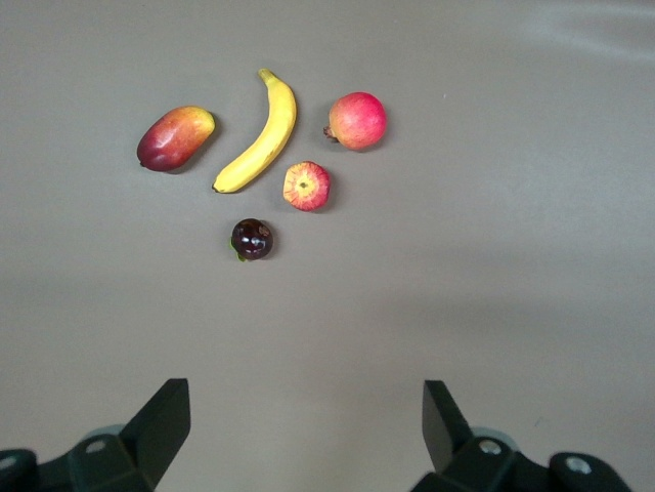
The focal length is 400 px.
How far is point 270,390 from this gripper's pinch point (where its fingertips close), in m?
0.51

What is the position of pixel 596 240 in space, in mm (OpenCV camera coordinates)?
(399, -15, 592)

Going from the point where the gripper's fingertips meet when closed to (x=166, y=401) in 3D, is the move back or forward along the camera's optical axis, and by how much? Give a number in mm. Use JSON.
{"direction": "back", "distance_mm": 34}

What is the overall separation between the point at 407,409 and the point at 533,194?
387mm

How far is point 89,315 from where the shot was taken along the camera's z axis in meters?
0.64

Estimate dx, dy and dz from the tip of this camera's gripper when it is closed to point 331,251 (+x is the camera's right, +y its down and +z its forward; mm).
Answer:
(11, -60, 448)

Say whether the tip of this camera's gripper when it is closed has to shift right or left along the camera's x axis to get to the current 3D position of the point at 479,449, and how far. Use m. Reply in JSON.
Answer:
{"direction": "right", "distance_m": 0.050}

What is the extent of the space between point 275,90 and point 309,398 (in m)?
0.47

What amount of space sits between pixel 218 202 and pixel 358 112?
254 millimetres

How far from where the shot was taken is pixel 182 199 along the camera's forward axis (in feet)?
2.01

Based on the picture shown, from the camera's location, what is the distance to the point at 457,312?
2.015 feet

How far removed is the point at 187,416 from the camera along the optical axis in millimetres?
153

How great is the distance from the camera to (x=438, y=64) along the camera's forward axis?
1.881ft

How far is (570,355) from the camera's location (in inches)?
24.16

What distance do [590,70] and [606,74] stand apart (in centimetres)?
2.4

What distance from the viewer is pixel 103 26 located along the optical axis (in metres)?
0.59

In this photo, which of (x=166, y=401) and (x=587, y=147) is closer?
(x=166, y=401)

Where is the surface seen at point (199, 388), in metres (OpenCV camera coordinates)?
(-0.216, 0.227, 0.649)

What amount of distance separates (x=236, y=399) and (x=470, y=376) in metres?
0.38

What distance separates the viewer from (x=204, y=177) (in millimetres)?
609

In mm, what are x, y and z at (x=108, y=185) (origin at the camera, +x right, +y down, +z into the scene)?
(-346, -102, 614)

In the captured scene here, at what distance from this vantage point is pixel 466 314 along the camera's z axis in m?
0.61

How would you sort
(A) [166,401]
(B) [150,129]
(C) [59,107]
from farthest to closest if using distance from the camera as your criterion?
1. (C) [59,107]
2. (B) [150,129]
3. (A) [166,401]

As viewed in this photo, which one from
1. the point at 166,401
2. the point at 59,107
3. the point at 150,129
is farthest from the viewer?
the point at 59,107

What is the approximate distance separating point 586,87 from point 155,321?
2.444 ft

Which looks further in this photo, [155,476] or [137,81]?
[137,81]

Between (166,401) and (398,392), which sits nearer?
(166,401)
